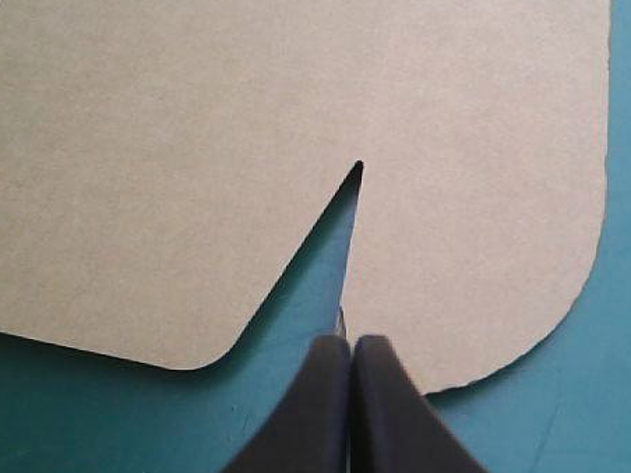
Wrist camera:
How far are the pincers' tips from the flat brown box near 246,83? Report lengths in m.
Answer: 0.209 m.
